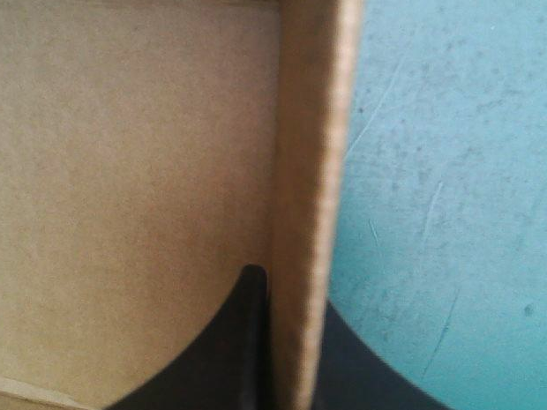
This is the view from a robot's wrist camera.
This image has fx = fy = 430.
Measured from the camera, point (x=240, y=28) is 0.161m away.
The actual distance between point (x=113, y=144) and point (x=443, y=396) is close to 0.183m.
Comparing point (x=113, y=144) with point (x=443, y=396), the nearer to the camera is point (x=113, y=144).
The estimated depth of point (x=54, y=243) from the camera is 0.186m.
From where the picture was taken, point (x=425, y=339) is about 0.204m away.
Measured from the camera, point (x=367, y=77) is 0.199m away.
